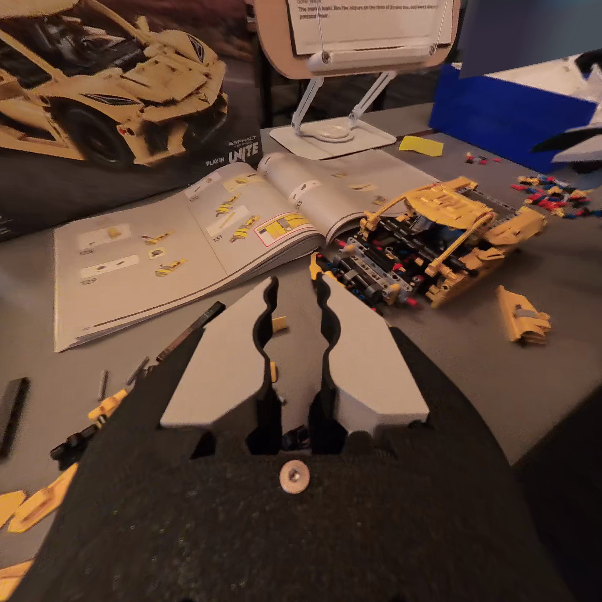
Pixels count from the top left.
What's the distance from my viewpoint to the point at (402,117)? [cm] Just the number.
Answer:
61.0
how far apart the point at (48,277) and the point at (519,354)
[cm] Just the number.
Answer:
45.3
Find the real distance, not the image one, between the point at (426,222) and the point at (79,553). [cm] Just the number.
Answer:
32.1
depth of the point at (429,328)
[cm] Just the number.
Answer:
23.2
